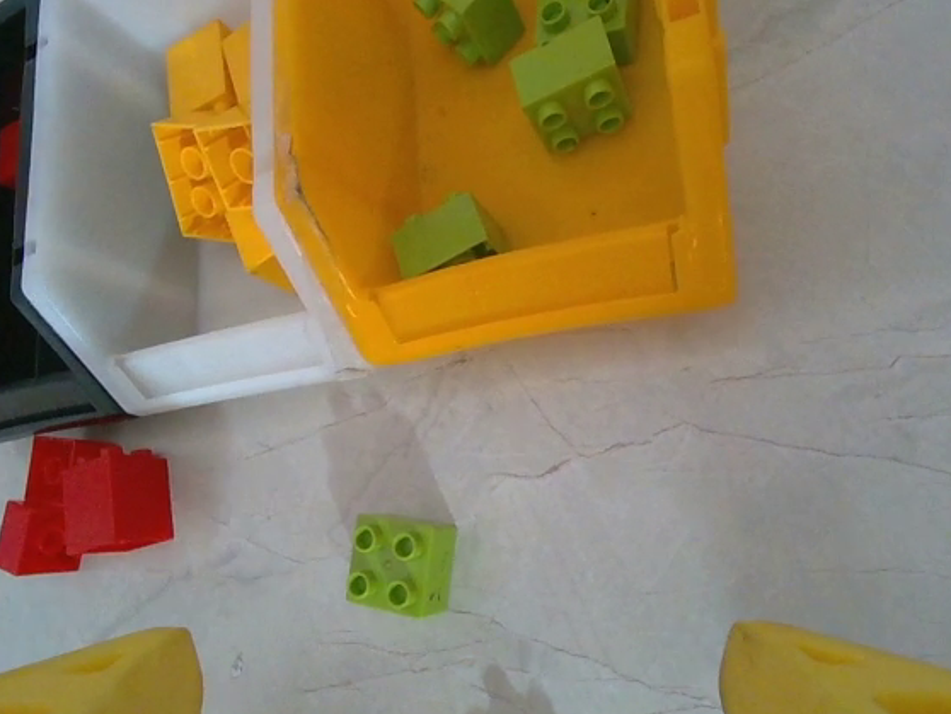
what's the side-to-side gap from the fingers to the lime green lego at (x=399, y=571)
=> 1.8 cm left
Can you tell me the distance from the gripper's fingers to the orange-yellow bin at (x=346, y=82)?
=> 20.0 cm
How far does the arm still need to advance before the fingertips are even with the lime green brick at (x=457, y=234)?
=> 15.4 cm
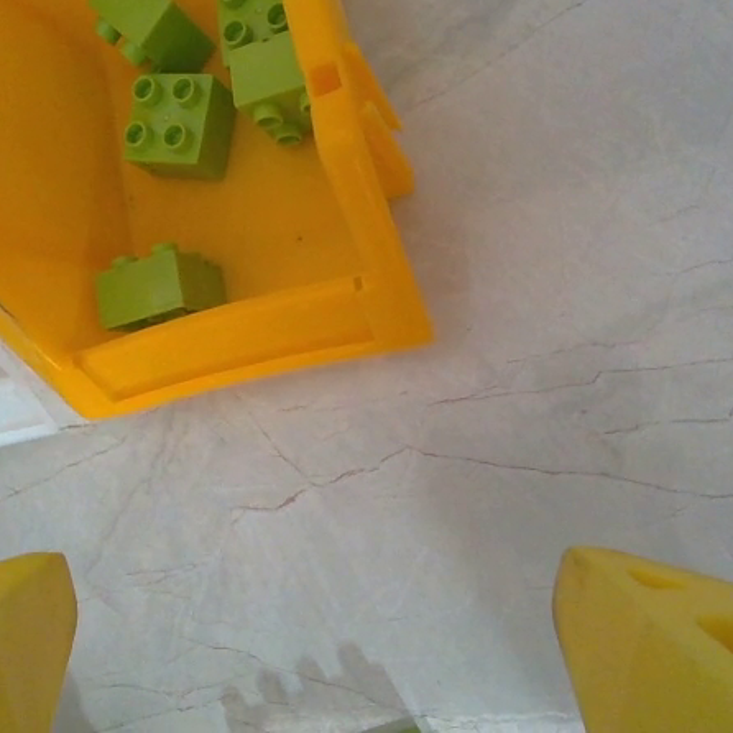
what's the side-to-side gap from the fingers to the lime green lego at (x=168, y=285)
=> 4.4 cm left
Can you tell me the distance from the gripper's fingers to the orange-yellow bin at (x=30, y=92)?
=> 19.3 cm
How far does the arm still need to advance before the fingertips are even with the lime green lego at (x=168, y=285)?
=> 12.2 cm
